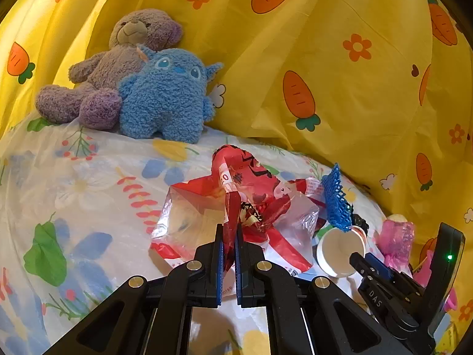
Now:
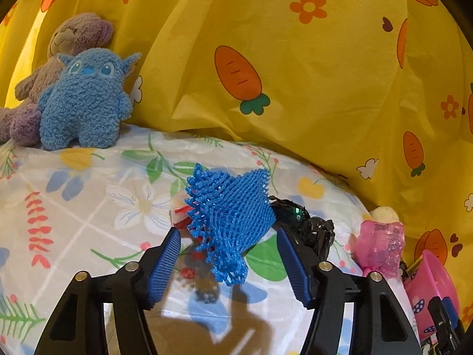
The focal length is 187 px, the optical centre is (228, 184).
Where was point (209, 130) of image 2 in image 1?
[269, 139]
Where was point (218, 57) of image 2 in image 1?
[286, 80]
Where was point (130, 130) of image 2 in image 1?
[207, 130]
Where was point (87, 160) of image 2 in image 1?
[182, 153]
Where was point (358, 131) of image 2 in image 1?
[384, 152]
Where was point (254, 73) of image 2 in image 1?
[311, 96]
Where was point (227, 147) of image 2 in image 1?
[287, 155]
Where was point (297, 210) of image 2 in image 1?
[349, 206]
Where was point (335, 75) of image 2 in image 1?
[373, 108]
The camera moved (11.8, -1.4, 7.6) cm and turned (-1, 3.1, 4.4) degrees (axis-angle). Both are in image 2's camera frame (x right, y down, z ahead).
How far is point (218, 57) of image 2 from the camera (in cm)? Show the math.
Match in image 1: (286, 80)
Lens distortion: too large to triangulate
Estimated depth ≈ 30.8 cm
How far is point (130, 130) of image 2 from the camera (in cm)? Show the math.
Match in image 1: (207, 130)
Lens distortion: too large to triangulate
Estimated depth ≈ 32.6 cm
